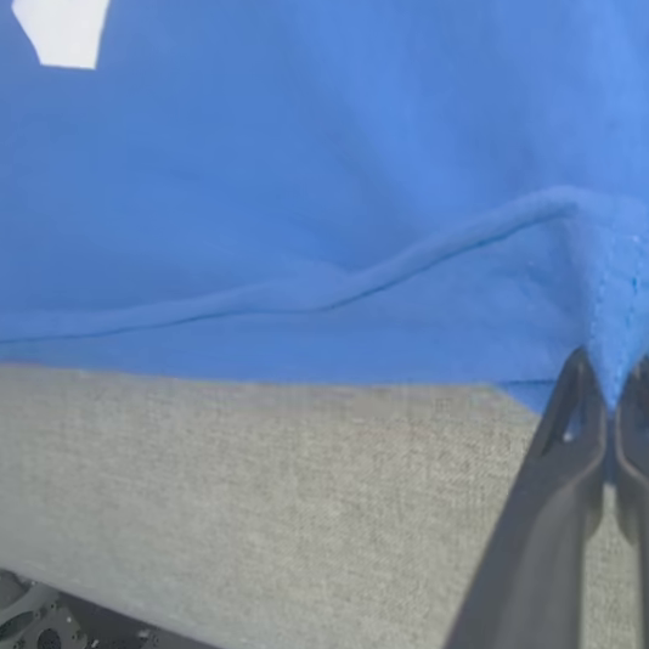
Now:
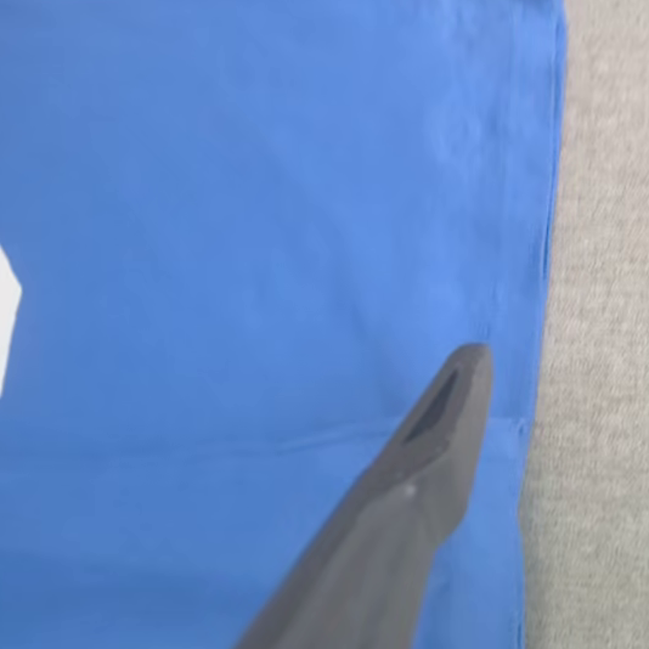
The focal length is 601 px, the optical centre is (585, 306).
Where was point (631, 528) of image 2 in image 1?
out of view
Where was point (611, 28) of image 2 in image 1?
out of view
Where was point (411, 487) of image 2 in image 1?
on the gripper
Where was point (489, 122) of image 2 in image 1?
out of view
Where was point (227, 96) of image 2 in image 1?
out of view
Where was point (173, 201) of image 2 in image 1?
out of view
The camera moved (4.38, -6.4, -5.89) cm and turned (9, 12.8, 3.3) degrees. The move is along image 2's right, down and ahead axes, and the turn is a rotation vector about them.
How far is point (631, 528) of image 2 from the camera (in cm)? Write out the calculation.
In image 1: out of view, so can't triangulate
Estimated depth ~ 18.0 cm
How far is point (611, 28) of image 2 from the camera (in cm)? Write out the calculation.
In image 1: out of view, so can't triangulate
Estimated depth ~ 22.5 cm
